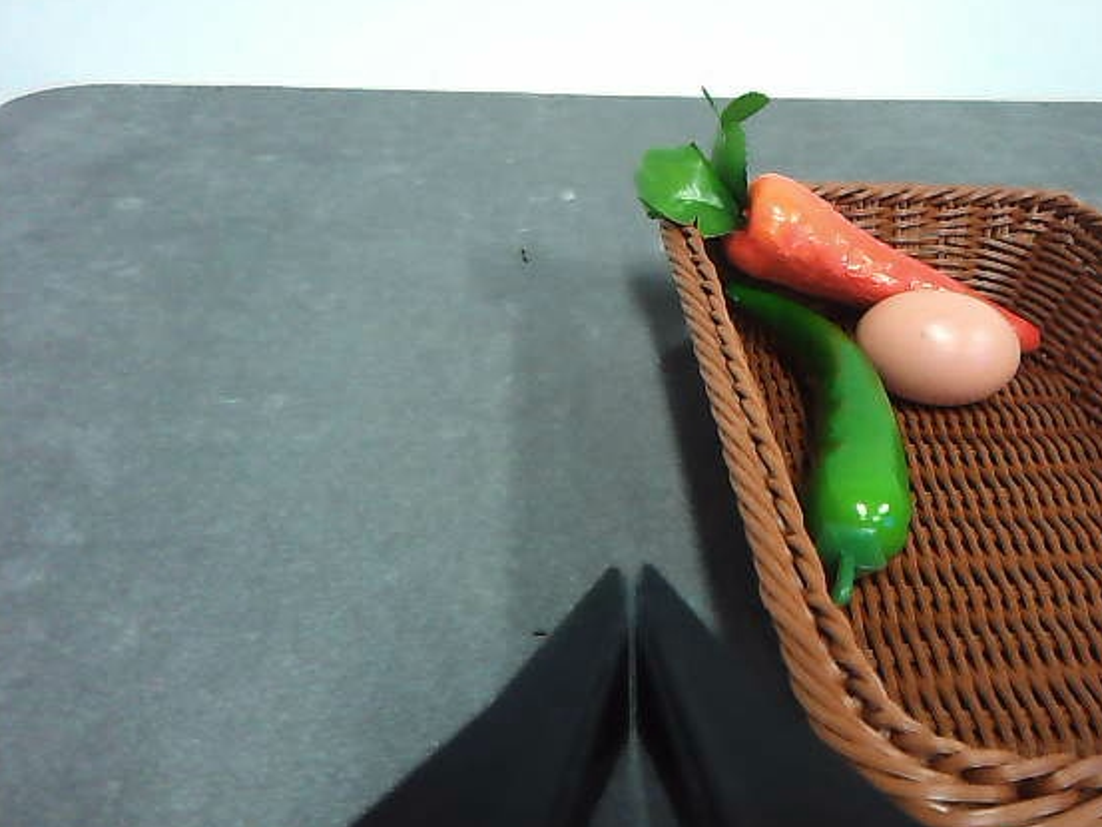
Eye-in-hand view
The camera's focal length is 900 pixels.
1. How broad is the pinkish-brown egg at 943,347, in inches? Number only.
2.3
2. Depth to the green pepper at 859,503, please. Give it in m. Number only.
0.258
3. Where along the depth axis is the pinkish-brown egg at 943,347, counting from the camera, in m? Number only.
0.330
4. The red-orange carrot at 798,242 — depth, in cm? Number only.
35.6
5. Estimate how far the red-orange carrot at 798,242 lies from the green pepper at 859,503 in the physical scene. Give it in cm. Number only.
13.2
